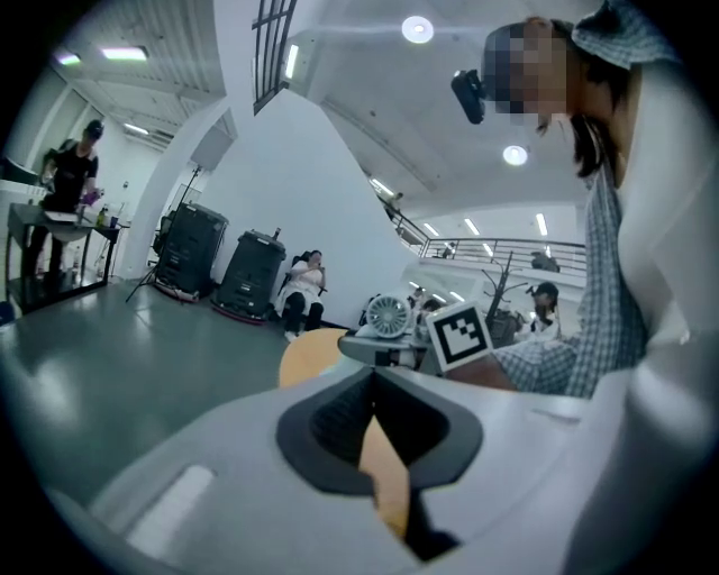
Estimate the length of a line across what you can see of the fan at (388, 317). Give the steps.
Actual span ≈ 5.6 cm
Edge pixels: (366, 317), (410, 317)
Apparent span = 410 - 366 = 44 px
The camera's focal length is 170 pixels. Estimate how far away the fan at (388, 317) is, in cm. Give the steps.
Distance = focal length × actual span / apparent span = 170 × 5.6 / 44 = 21.6 cm
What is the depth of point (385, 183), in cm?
508.2
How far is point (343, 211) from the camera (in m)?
2.489
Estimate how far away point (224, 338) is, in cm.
118.6
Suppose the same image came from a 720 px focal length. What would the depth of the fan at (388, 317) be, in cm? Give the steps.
Distance = focal length × actual span / apparent span = 720 × 5.6 / 44 = 91.6 cm
